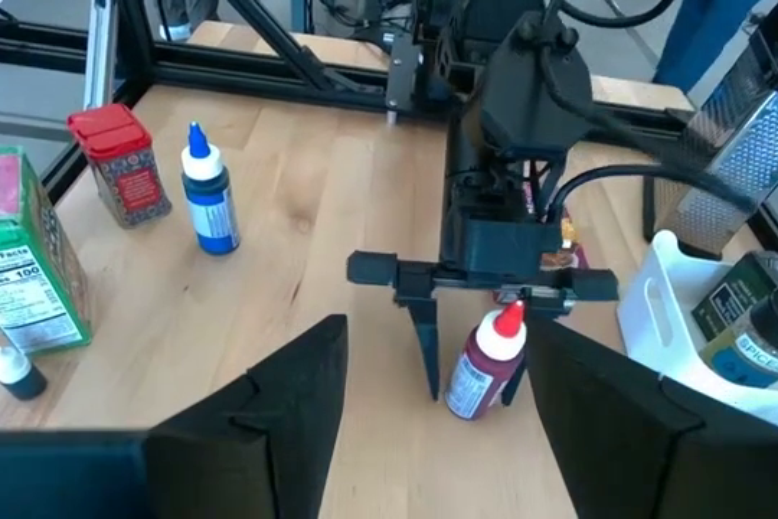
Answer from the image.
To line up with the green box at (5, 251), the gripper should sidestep left.
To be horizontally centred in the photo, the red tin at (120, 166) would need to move right.
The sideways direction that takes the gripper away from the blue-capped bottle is right.
